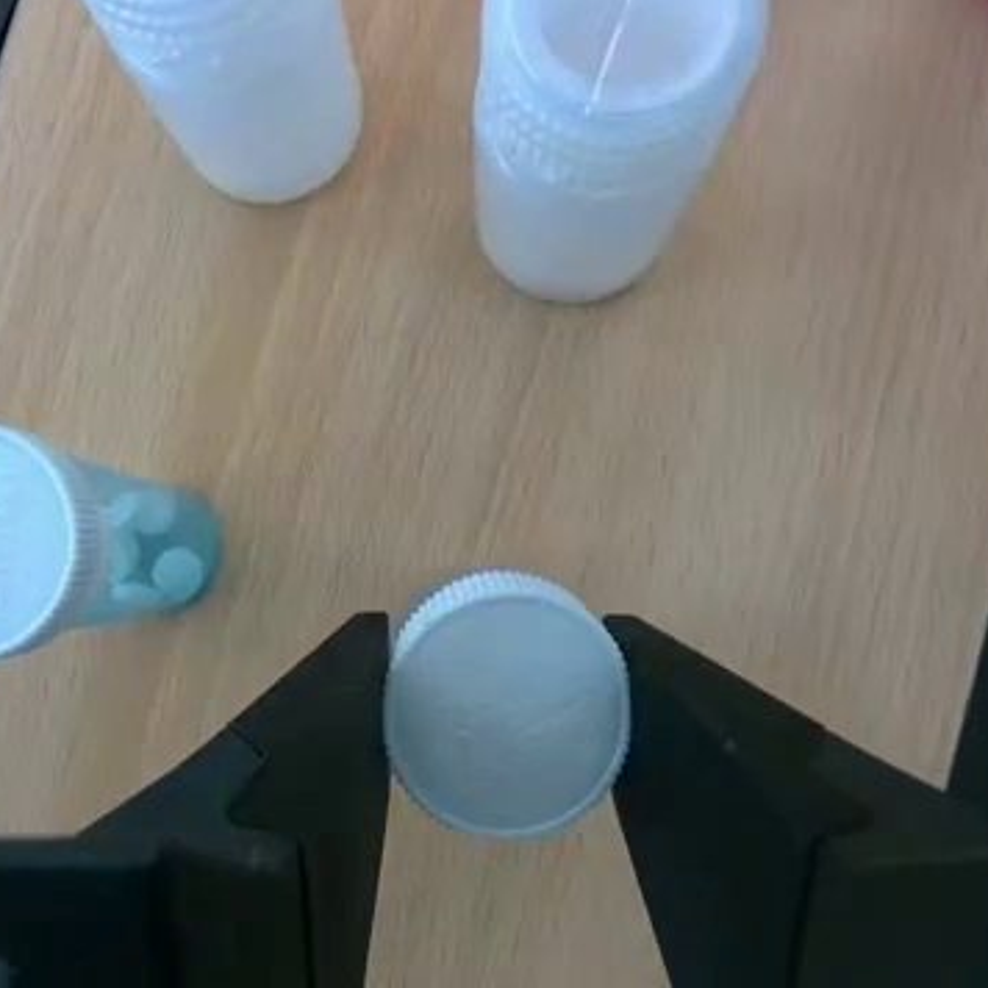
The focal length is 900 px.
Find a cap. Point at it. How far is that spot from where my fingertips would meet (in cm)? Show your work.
Where the fingertips would meet: at (499, 655), depth ≈ 11.0 cm
Cap: at (509, 684), depth ≈ 8.6 cm
Forward = object depth - fingertip depth = 8.6 - 11.0 = -2.4 cm
Right of the fingertips ≈ -0.1 cm
Down from the fingertips ≈ -0.1 cm
Total distance = √(forward² + right² + down²) = √((-2.4)² + (-0.1)² + (-0.1)²) = 2.4 cm
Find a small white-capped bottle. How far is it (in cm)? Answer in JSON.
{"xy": [620, 67], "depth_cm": 9.1}
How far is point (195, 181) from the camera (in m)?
0.15
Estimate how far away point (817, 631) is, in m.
0.14
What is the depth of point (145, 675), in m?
0.14
